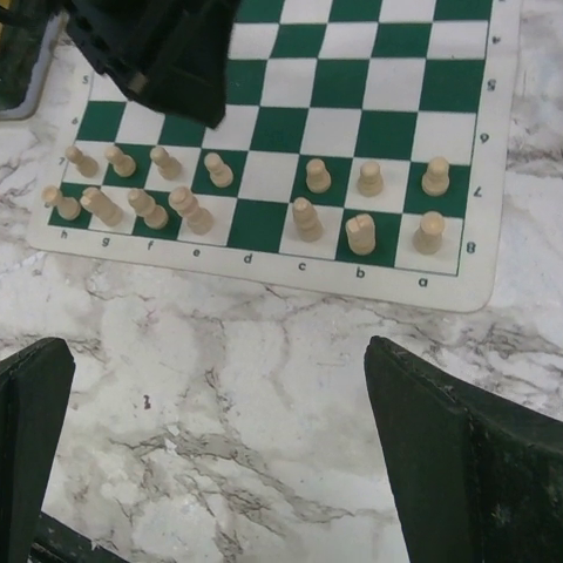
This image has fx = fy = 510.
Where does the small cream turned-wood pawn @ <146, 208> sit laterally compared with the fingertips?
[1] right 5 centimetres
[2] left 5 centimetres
2

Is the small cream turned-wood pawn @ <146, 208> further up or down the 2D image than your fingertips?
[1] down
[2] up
2

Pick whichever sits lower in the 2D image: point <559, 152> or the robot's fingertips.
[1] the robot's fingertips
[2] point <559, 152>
1

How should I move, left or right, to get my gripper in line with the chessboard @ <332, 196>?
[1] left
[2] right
2

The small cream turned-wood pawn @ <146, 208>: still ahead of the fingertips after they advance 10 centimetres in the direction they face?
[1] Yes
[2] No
1

